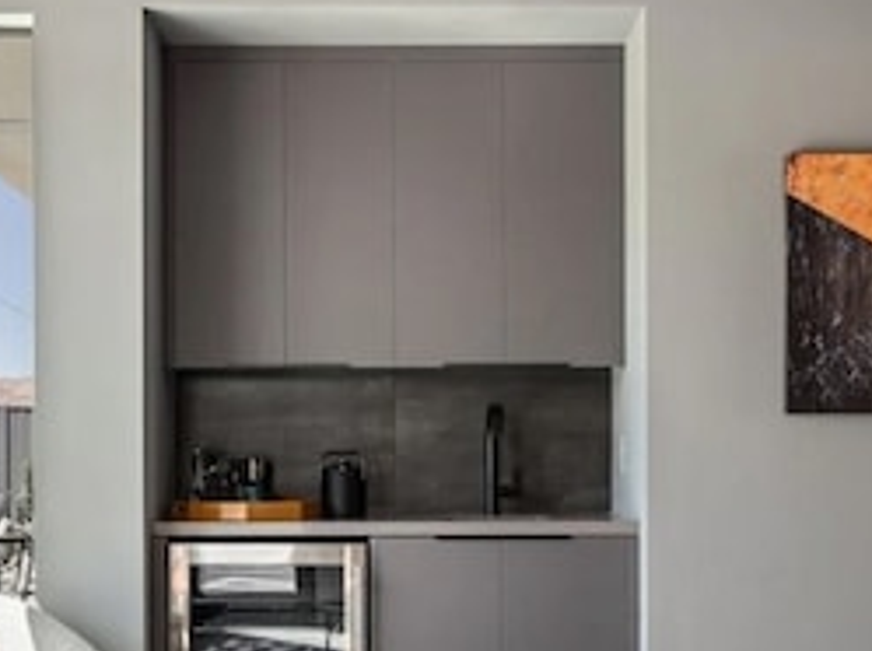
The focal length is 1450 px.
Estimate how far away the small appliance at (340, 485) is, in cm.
485.9
